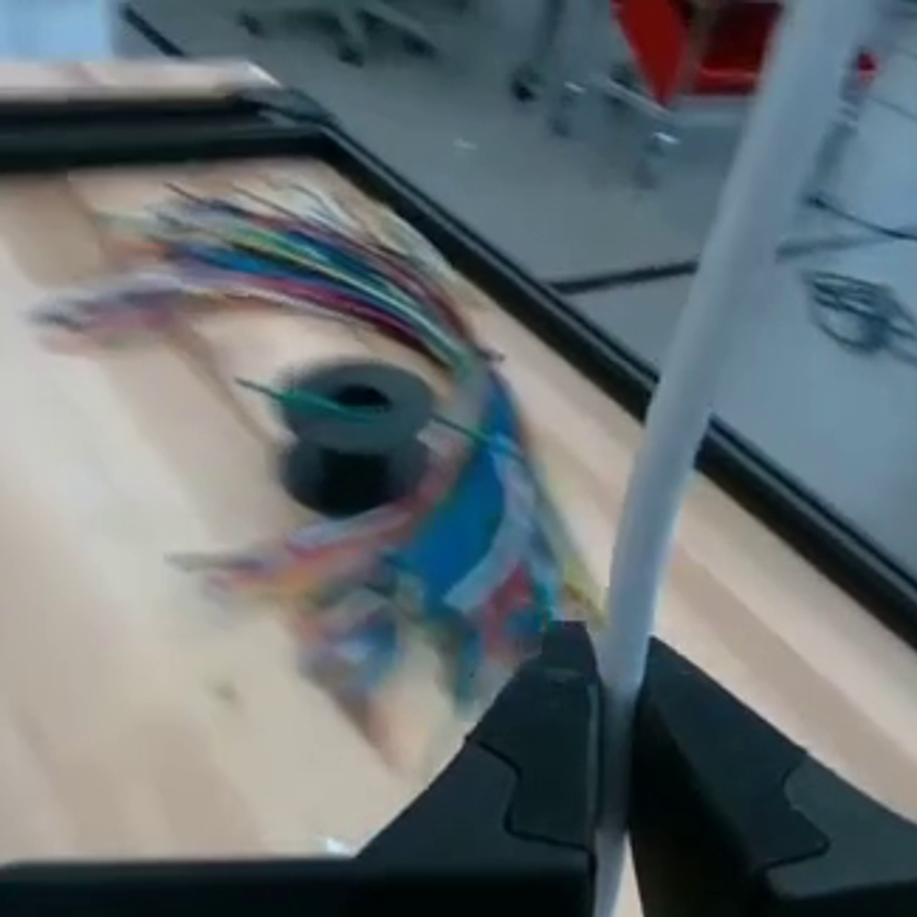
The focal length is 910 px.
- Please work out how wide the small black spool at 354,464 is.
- About 4.8 cm, judging by the image.
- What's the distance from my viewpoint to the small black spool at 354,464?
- The small black spool at 354,464 sits about 36.8 cm away.
